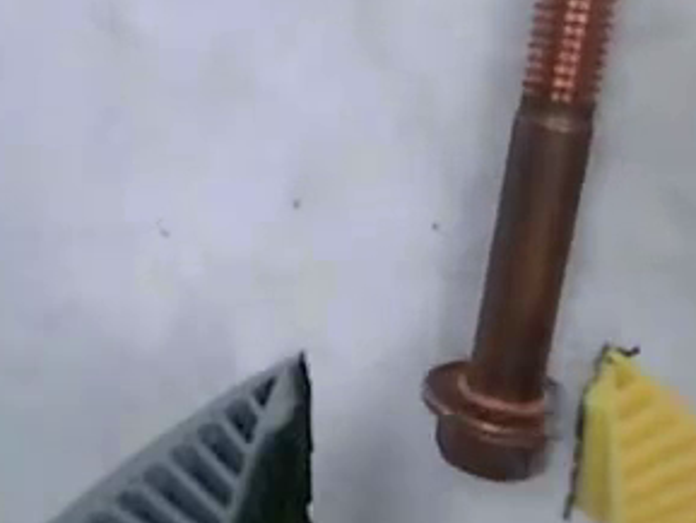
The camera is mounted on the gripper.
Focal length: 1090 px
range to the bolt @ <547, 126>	118 mm.
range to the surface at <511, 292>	126 mm.
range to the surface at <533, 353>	128 mm.
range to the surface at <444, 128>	126 mm.
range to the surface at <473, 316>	136 mm.
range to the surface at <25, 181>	133 mm.
